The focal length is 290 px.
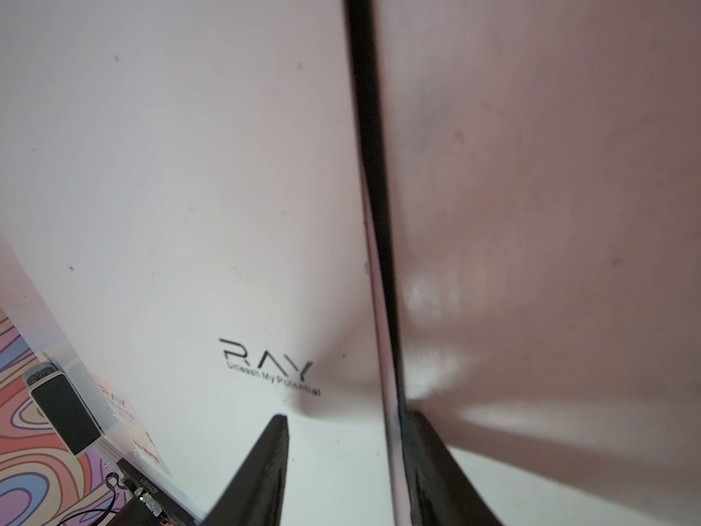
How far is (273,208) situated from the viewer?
0.229ft

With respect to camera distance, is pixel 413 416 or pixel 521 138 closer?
pixel 521 138

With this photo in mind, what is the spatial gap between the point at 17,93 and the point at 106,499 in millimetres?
888

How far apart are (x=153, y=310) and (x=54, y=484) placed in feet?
2.585

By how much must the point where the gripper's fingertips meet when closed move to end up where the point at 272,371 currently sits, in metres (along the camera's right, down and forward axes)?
(-0.025, -0.013, 0.012)

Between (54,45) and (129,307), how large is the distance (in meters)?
0.095

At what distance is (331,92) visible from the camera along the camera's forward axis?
5.4cm

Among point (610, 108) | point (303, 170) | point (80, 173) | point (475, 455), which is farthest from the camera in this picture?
point (80, 173)

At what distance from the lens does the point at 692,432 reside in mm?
56

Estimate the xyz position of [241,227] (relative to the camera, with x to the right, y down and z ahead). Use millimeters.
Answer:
(-29, -9, 77)

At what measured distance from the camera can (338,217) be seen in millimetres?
66

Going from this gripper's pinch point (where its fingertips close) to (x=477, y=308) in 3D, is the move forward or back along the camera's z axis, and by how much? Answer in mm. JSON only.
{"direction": "back", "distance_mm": 29}

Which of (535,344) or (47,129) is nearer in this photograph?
(535,344)

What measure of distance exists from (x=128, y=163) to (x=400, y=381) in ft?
0.344

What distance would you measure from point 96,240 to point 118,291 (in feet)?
0.078

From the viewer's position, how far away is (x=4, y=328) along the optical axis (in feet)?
1.668

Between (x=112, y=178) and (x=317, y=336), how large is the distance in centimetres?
8.6

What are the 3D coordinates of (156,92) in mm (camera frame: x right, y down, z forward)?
(-49, -40, 73)

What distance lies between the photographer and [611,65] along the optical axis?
40 mm

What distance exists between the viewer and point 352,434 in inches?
4.19

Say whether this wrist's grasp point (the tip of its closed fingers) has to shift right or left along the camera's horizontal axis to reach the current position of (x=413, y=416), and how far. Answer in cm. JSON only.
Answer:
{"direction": "right", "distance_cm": 2.2}

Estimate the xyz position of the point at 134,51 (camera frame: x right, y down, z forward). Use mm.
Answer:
(-53, -49, 71)

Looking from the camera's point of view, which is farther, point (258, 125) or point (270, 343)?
point (270, 343)

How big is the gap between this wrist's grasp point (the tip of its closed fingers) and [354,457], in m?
0.027

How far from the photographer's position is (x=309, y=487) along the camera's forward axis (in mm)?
141

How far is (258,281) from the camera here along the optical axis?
0.279 feet

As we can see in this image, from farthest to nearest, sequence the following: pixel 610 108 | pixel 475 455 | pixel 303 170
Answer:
pixel 475 455 > pixel 303 170 > pixel 610 108
